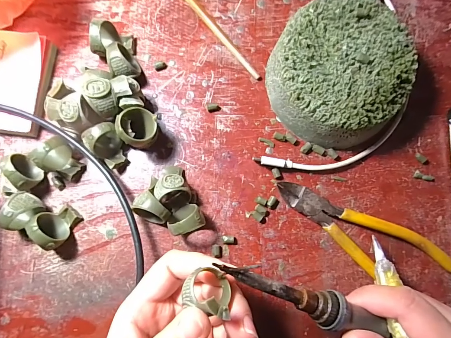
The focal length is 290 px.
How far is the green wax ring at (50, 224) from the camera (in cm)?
20.5
